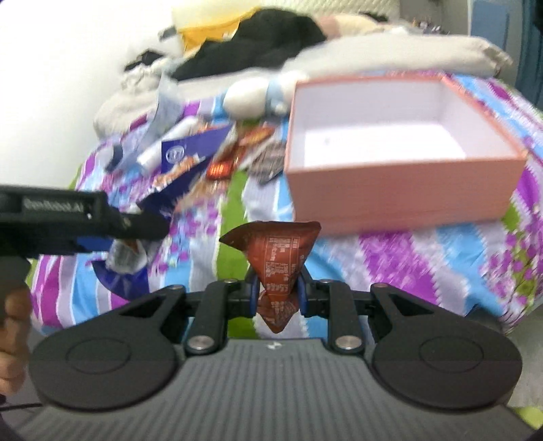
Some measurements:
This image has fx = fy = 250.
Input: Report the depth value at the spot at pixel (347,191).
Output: Approximately 27.6 cm.
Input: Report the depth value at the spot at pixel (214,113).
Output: Approximately 66.0 cm.
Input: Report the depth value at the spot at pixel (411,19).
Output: Approximately 140.5 cm.
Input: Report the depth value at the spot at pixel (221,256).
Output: Approximately 35.1 cm.
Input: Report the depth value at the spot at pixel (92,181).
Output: Approximately 61.8 cm.
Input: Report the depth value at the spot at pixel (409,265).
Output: Approximately 26.8 cm.
